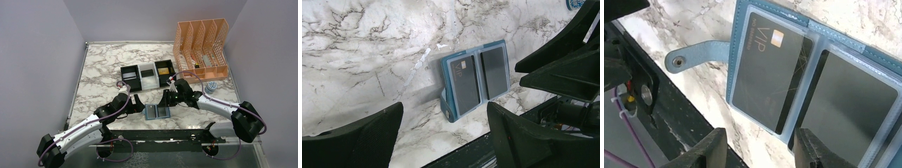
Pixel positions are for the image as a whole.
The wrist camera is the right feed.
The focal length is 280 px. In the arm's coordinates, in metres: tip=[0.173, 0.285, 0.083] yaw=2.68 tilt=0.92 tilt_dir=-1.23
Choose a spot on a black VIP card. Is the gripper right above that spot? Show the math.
Black VIP card: at (769, 80)
Spot straight below the gripper: (820, 108)
Offset right in the picture ≈ -0.047 m
Offset up in the picture ≈ 0.011 m
Picture right, in the arm's axes = (cos(yaw), sin(yaw)) = (cos(2.68), sin(2.68)) = (-0.895, 0.445)
Picture up, in the arm's axes = (-sin(yaw), cos(yaw)) = (-0.445, -0.895)
Move = offset right · picture right + offset up · picture up = -0.047 · (-0.895, 0.445) + 0.011 · (-0.445, -0.895) = (0.037, -0.031) m
New position = tip + move = (0.173, 0.285) + (0.037, -0.031) = (0.210, 0.254) m
Distance to move = √(0.037² + (-0.031)²) = 0.048 m
Lined up (within 0.02 m)? 0.048 ≥ 0.02, so no
